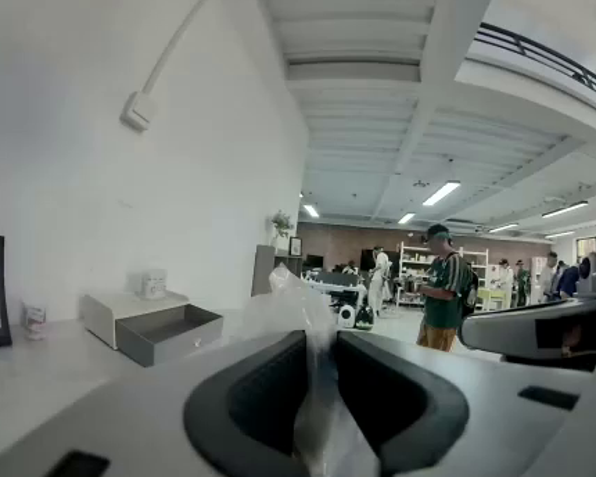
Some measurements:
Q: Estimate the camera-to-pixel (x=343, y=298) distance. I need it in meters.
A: 3.60 m
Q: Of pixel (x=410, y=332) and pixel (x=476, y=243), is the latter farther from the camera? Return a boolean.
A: true
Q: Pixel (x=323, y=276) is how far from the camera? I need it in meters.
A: 3.69 m
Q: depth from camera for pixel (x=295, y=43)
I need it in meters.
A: 1.24 m
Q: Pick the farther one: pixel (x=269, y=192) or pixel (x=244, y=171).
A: pixel (x=269, y=192)
